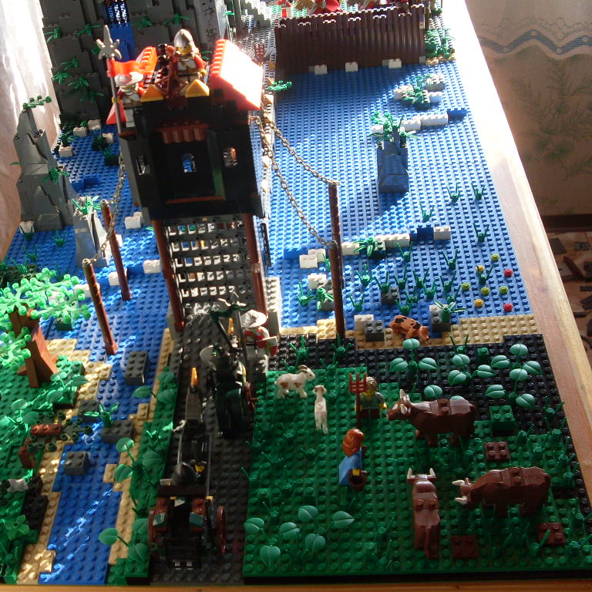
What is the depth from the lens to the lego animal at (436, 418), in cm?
62.3
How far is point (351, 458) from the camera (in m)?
0.597
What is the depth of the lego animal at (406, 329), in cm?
72.7
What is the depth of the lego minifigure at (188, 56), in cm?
63.4
